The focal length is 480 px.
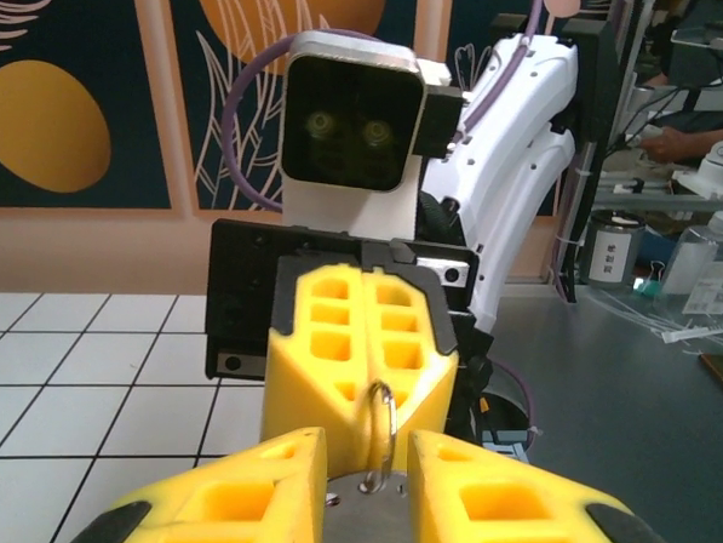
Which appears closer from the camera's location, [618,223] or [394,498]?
[394,498]

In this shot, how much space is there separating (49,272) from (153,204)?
216 mm

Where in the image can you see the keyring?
[383, 411]

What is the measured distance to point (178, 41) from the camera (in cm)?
61.5

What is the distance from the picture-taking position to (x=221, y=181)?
0.710 meters

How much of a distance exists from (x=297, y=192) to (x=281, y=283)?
0.043 m

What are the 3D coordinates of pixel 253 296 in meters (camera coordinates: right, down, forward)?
(-0.039, 0.009, 0.172)

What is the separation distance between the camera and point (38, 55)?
2.020 feet

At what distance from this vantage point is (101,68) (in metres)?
0.627

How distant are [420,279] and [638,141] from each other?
643 mm

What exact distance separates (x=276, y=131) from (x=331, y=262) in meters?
0.570

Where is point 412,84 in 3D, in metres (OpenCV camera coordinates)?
(0.015, -0.055, 0.141)

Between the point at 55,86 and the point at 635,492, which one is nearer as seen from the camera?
the point at 635,492

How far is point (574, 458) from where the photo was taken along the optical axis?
48.7 cm

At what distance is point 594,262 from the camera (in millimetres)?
748

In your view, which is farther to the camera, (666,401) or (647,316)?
(647,316)

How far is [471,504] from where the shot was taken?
73mm

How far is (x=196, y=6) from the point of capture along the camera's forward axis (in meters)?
0.596
